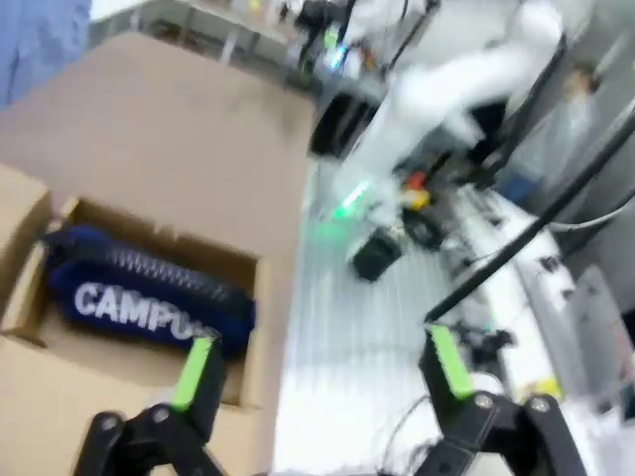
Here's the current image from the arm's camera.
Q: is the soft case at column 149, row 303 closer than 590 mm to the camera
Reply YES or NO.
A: YES.
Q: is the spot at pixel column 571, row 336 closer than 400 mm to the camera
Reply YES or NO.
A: NO.
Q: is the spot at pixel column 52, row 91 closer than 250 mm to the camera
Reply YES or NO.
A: NO.
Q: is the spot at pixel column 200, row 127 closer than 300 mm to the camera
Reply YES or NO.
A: NO.
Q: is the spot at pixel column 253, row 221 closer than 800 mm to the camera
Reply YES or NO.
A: YES.
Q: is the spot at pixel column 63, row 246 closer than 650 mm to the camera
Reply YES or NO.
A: YES.
